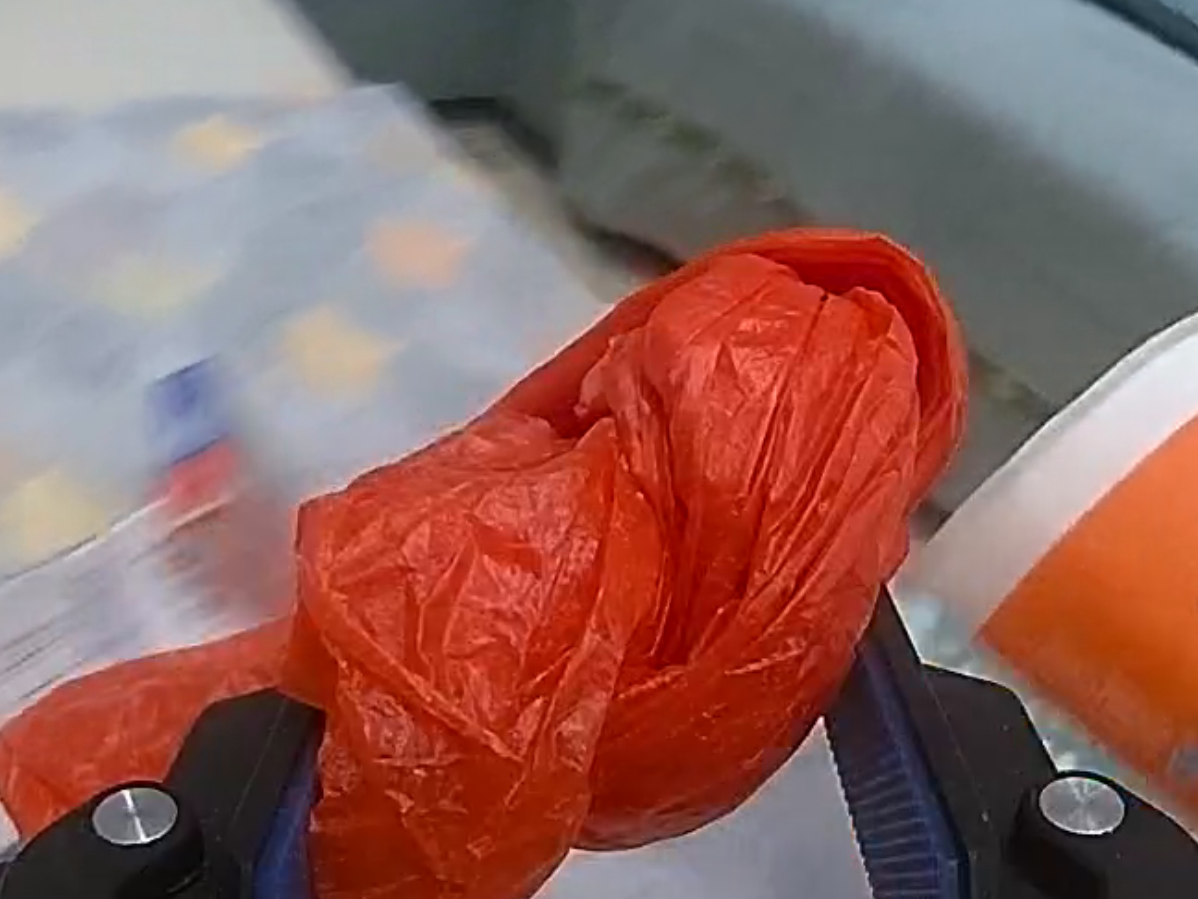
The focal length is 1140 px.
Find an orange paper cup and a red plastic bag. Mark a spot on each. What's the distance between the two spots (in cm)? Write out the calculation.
Orange paper cup: pixel (1173, 555), depth ≈ 18.8 cm
Red plastic bag: pixel (557, 629), depth ≈ 9.3 cm
Gap in the image plane ≈ 10.9 cm
Depth gap = 18.8 − 9.3 = 9.5 cm
Straight-line distance = √(gap in the image plane² + depth gap²) = √(10.9² + 9.5²) = 14.5 cm
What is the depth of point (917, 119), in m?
0.966
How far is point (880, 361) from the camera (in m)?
0.115
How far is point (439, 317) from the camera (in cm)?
50.3
